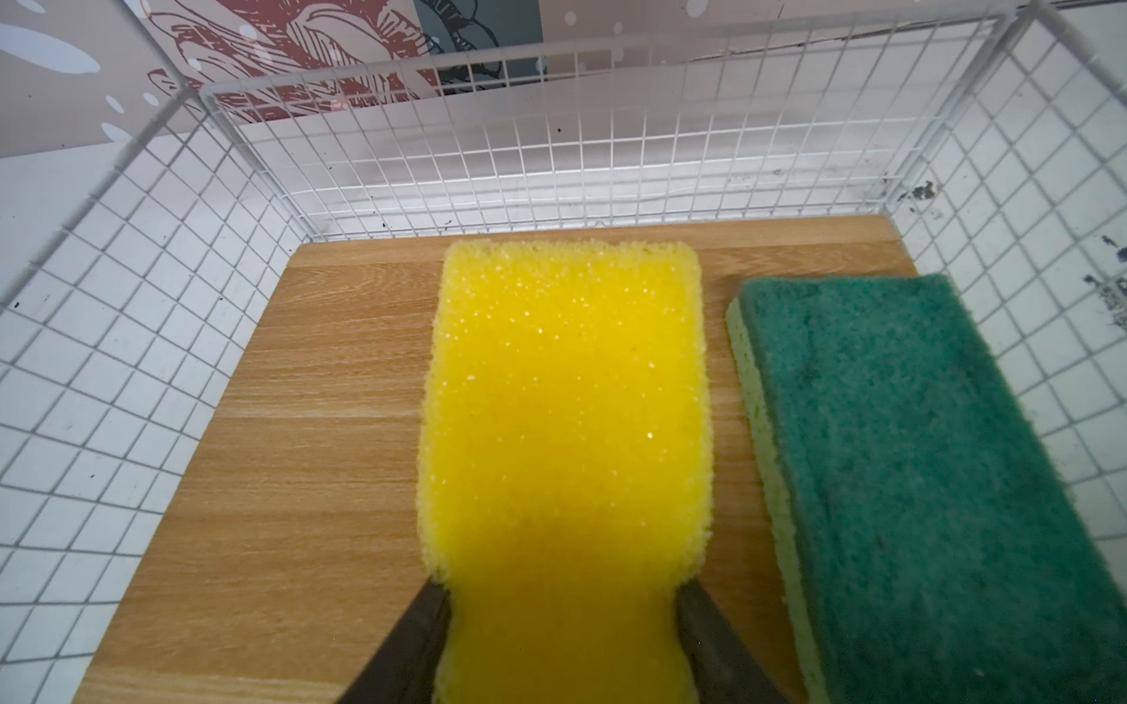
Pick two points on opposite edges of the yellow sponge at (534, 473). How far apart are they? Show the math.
Actual size ≈ 6.5 cm
Endpoints: (419, 473), (711, 473)
Size in the image = 711 − 419 = 292 px
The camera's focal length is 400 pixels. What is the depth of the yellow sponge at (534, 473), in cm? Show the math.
Distance from the camera = focal length × actual size ÷ size in the image = 400 × 6.5 ÷ 292 = 8.9 cm
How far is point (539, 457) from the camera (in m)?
0.09
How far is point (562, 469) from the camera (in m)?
0.09
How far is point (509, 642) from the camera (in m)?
0.08
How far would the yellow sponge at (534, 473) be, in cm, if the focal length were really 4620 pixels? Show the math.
Distance from the camera = focal length × actual size ÷ size in the image = 4620 × 6.5 ÷ 292 = 102.8 cm
